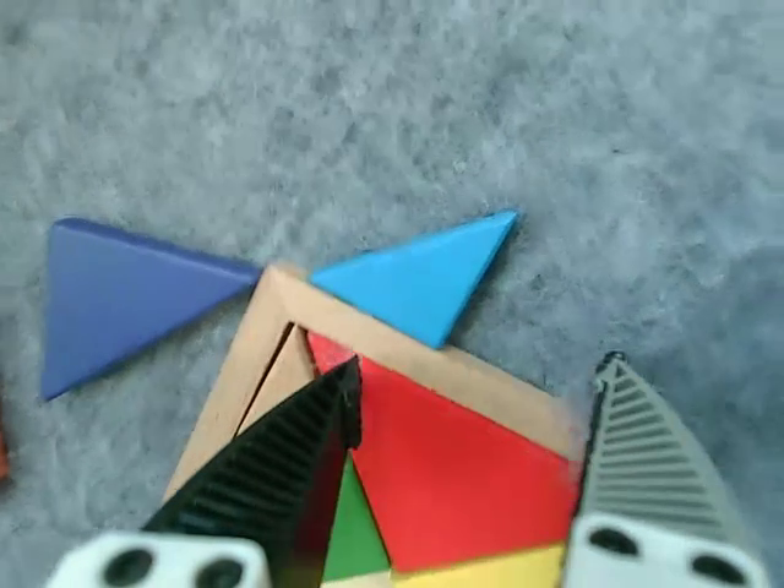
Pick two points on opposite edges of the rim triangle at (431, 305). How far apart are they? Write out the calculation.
Actual span ≈ 2.4 cm
Opposite edges: (412, 240), (443, 343)
Apparent span = √((443 - 412)² + (343 - 240)²) = 108 px
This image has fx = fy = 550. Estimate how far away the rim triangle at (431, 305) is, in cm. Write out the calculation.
Depth = focal length × actual span / apparent span = 550 × 2.4 / 108 = 12.2 cm
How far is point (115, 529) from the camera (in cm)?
15.6
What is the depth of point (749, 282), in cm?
12.2
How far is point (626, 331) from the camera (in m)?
0.127
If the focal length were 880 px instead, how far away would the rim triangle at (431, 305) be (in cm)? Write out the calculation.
Depth = focal length × actual span / apparent span = 880 × 2.4 / 108 = 19.6 cm
